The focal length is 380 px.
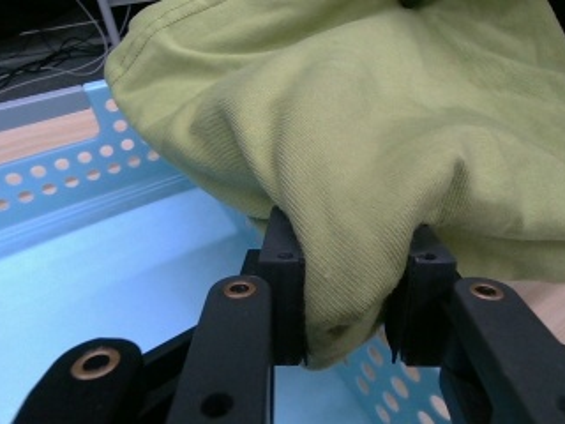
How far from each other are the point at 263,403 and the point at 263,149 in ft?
0.204

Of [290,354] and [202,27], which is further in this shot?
[202,27]

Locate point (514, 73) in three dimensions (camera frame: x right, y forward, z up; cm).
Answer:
(10.8, 17.0, 6.4)

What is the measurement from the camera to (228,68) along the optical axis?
0.185 meters

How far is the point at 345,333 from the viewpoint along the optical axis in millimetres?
82

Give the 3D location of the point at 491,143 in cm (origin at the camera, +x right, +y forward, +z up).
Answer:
(5.9, 10.3, 1.9)

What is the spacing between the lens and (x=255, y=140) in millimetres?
97

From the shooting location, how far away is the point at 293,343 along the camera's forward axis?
0.083 m

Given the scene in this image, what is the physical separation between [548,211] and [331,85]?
0.072m

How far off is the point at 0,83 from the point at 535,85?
83.24 inches

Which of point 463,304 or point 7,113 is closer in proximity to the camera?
point 463,304

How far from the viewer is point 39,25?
1.942 metres

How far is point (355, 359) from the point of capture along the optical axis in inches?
6.89

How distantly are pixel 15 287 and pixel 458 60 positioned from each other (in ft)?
0.936

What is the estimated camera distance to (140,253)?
26.5 centimetres

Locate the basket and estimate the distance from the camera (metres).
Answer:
(41, 177), 0.275 metres

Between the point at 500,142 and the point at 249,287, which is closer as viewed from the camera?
the point at 249,287

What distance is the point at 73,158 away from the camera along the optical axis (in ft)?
0.913

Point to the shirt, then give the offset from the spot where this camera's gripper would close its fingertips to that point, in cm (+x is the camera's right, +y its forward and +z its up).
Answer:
(394, 124), offset (1.7, 0.3, 3.4)
